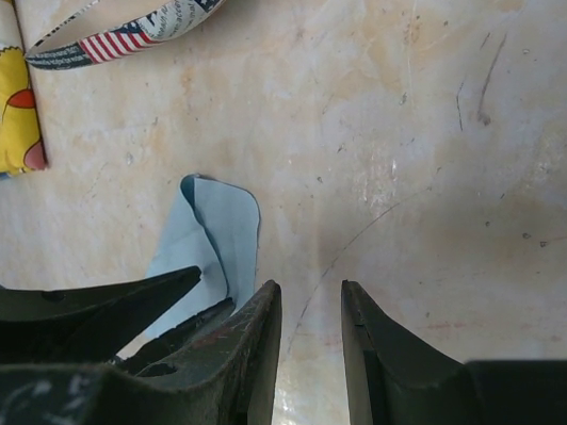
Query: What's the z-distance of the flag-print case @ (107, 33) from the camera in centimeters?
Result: around 17.1 cm
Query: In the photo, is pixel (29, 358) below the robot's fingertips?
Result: yes
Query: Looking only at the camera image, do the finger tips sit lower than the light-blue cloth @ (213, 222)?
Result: yes
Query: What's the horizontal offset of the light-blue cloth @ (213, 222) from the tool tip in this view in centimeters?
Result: left by 5.7 cm
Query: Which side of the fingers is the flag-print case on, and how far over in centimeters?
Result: left by 8.6 cm
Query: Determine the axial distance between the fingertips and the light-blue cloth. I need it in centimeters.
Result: around 7.3 cm
